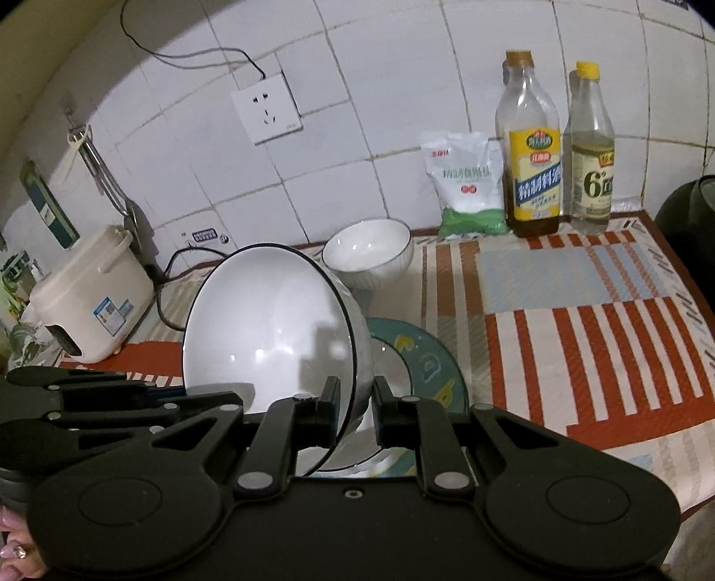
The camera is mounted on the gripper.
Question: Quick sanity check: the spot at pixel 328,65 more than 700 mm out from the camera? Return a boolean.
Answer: false

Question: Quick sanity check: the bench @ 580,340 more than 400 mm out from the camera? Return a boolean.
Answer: false

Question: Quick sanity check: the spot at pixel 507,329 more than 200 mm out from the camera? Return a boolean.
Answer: true

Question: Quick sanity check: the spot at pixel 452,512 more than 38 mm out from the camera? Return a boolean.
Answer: true

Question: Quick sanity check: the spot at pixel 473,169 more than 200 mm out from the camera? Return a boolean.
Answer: true

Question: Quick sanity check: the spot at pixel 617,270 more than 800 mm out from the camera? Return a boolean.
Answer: false

